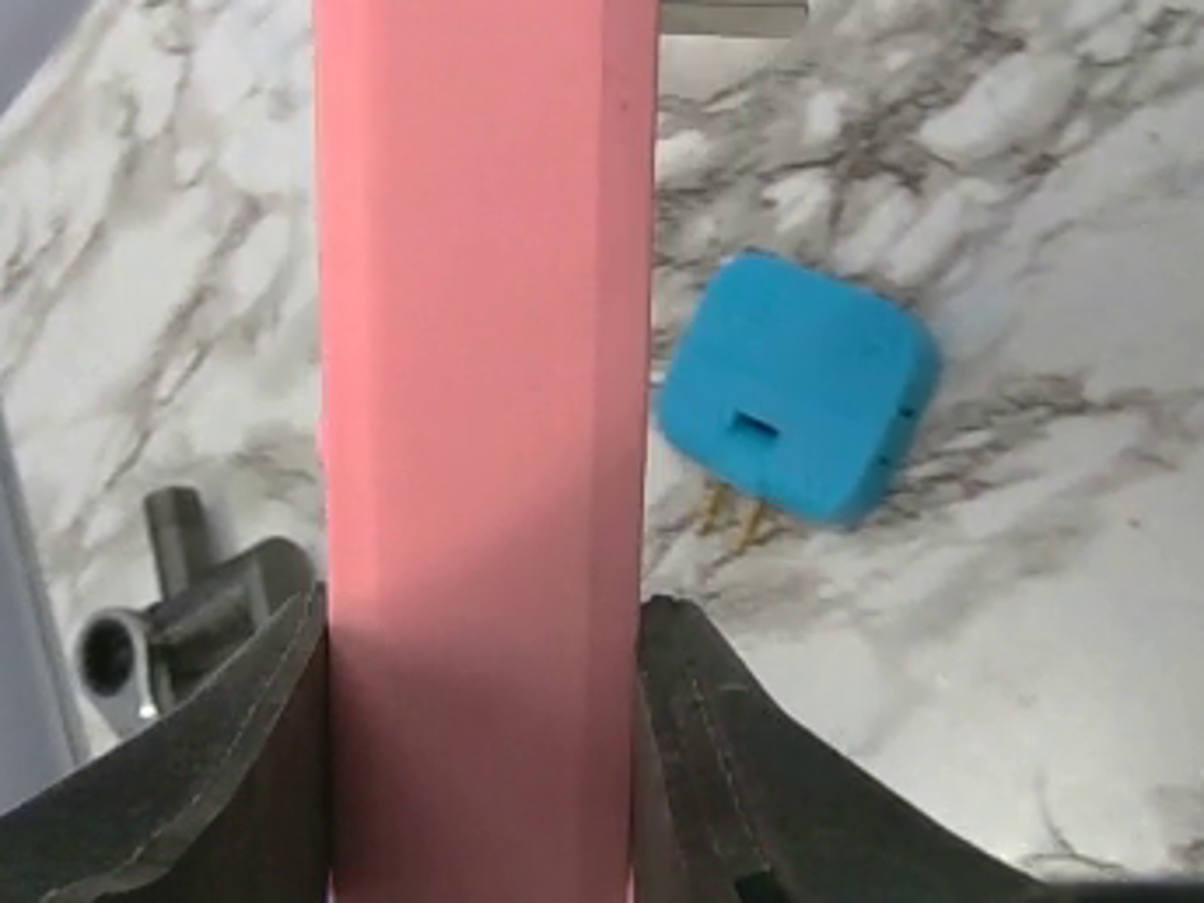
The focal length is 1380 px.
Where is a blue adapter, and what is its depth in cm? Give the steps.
Pixel: (799, 386)
Edges: (683, 329), (911, 443)
Size in the image = √((911 - 683)² + (443 - 329)²) = 255 px
True size ≈ 6.7 cm
Distance = focal length × true size / size in the image = 1380 × 6.7 / 255 = 36.3 cm
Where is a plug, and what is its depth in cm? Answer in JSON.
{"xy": [484, 309], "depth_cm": 12.0}
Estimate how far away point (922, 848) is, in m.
0.081
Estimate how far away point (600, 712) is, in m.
0.132
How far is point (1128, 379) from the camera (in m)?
0.308
